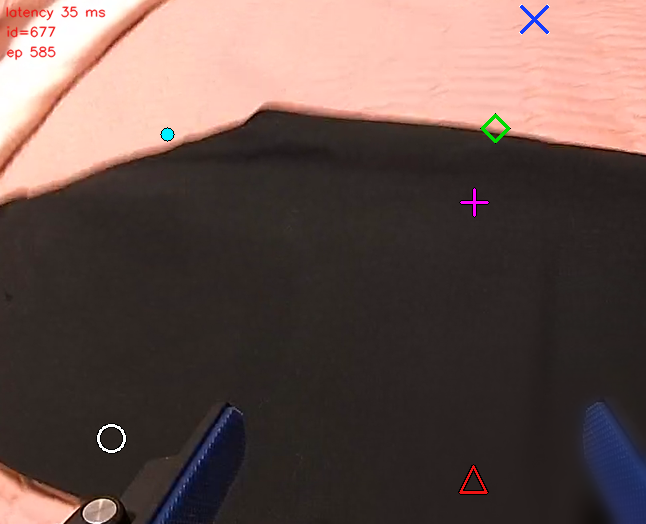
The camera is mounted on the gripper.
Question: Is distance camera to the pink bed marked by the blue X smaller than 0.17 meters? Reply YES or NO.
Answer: NO

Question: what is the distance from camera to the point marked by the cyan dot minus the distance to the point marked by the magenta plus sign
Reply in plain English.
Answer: The camera's distance to the point marked by the cyan dot is greater than its distance to the point marked by the magenta plus sign by 0.151 meters.

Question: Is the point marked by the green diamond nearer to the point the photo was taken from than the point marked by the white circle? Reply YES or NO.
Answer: NO

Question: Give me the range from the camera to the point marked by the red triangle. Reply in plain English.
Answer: The point marked by the red triangle is at a depth of 0.169 meters.

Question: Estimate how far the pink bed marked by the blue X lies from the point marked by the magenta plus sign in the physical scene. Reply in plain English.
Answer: Measured in 3D, the distance from the point marked by the magenta plus sign to the pink bed marked by the blue X is 0.252 meters.

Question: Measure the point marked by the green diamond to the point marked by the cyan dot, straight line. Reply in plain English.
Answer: Measured in 3D, the distance from the point marked by the green diamond to the point marked by the cyan dot is 0.273 meters.

